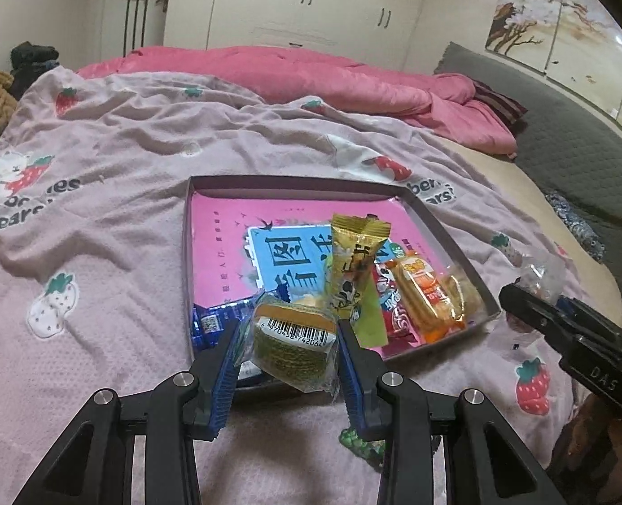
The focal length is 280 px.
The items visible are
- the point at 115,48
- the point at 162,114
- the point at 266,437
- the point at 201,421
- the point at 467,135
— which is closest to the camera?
the point at 201,421

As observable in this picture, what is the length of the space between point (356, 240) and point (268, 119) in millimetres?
407

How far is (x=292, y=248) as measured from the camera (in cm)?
27.6

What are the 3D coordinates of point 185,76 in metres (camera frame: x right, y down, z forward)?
(-0.261, -0.378, 0.459)

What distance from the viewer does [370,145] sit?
0.502 metres

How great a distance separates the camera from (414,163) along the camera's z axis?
51.4cm

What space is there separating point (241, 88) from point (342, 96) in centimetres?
29.0

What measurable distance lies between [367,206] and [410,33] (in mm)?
3006

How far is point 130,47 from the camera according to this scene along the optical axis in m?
1.866

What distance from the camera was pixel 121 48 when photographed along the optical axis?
5.967ft

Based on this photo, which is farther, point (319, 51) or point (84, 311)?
point (319, 51)

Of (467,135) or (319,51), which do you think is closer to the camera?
(467,135)

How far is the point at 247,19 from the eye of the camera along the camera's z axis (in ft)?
5.670

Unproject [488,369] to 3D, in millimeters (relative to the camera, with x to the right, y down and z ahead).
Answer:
(189, 120, 228)

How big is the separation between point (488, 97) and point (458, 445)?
1.838 meters

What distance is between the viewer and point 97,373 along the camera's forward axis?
5.16 inches

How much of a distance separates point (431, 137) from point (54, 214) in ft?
2.494

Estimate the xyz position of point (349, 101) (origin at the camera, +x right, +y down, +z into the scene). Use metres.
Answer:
(0.115, -0.427, 0.698)

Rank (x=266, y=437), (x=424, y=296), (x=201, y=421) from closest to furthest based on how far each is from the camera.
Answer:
1. (x=201, y=421)
2. (x=266, y=437)
3. (x=424, y=296)

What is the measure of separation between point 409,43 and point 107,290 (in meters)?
3.268

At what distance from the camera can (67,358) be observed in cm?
12.9

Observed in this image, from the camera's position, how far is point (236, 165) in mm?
355

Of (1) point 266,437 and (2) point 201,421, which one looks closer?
(2) point 201,421
